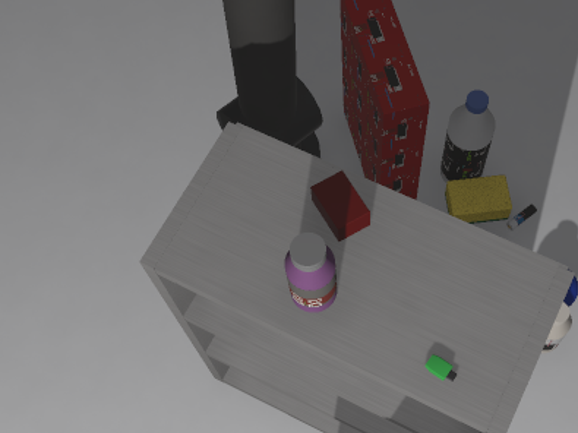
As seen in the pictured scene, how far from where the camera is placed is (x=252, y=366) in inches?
41.07

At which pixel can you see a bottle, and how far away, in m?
(467, 139), 1.168 m

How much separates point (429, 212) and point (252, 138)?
0.192 meters

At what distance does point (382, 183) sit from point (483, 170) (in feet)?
0.707

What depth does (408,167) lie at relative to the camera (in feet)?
3.799

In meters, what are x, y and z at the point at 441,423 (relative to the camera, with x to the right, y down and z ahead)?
(0.157, 0.214, 0.855)

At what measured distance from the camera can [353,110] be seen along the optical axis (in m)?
1.261

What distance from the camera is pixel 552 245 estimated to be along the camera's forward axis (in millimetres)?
1247

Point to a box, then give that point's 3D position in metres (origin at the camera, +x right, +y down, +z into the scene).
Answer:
(381, 88), at (0.113, -0.156, 1.032)

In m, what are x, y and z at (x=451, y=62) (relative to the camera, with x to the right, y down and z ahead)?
(0.269, -0.255, 1.397)

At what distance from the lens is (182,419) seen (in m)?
1.181

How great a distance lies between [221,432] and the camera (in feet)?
3.835

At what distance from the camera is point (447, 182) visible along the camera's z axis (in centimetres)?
129.9

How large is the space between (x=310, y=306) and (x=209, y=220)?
137mm

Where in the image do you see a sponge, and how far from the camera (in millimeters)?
[479,199], 1244 millimeters

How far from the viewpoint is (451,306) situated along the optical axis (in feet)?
2.494
